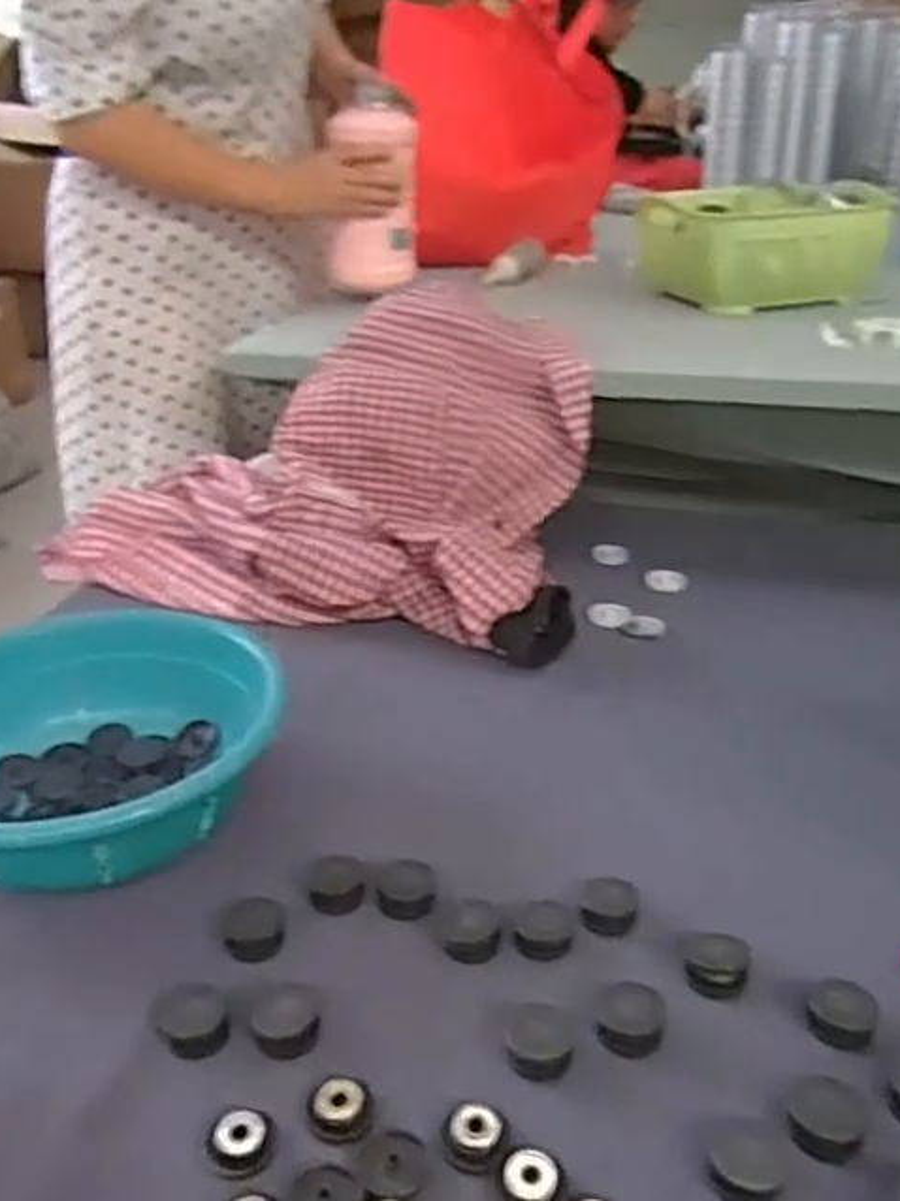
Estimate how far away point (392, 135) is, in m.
1.24
